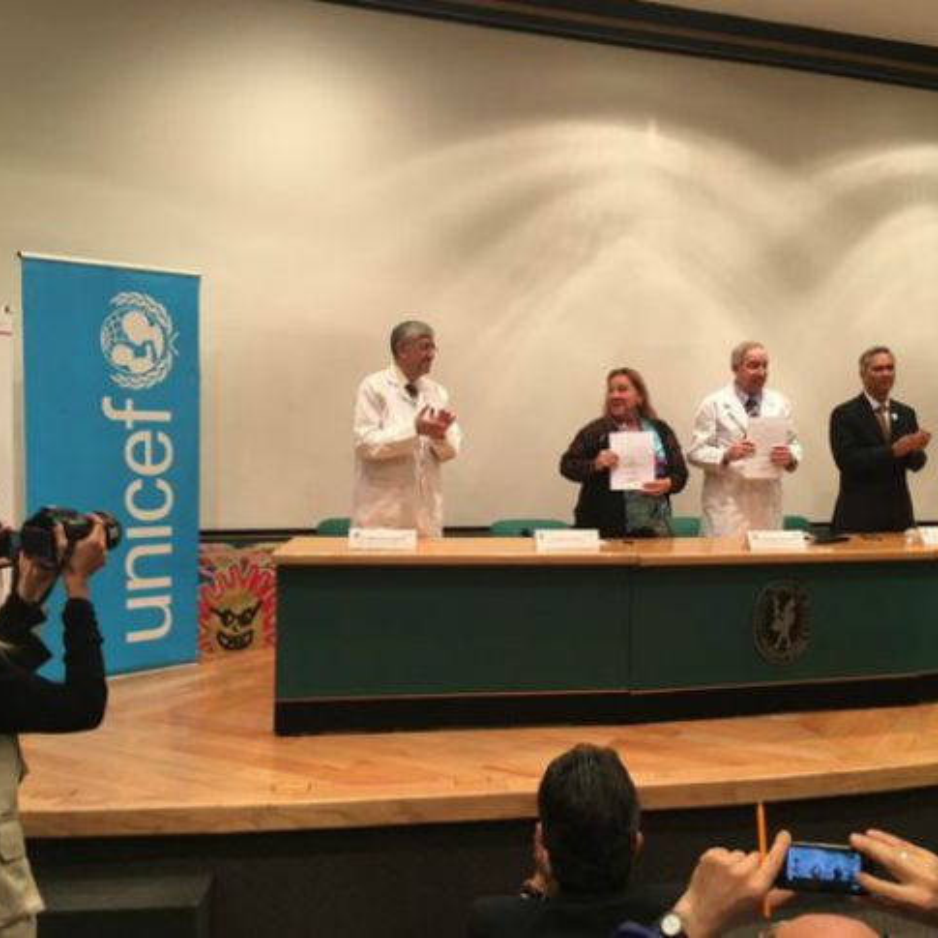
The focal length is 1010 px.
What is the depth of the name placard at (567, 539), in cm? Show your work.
Edges: (534, 541), (602, 540)
True size ≈ 24.5 cm
Size in the image = sqrt((602 - 534)^2 + (541 - 540)^2) = 68 px
Distance = focal length * true size / size in the image = 1010 * 24.5 / 68 = 363.9 cm
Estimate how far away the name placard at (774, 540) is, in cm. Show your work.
Edges: (746, 540), (809, 540)
True size ≈ 23.7 cm
Size in the image = 809 - 746 = 63 px
Distance = focal length * true size / size in the image = 1010 * 23.7 / 63 = 380.0 cm
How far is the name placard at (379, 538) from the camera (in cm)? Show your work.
Edges: (347, 538), (418, 540)
True size ≈ 24.6 cm
Size in the image = sqrt((418 - 347)^2 + (540 - 538)^2) = 71 px
Distance = focal length * true size / size in the image = 1010 * 24.6 / 71 = 349.9 cm
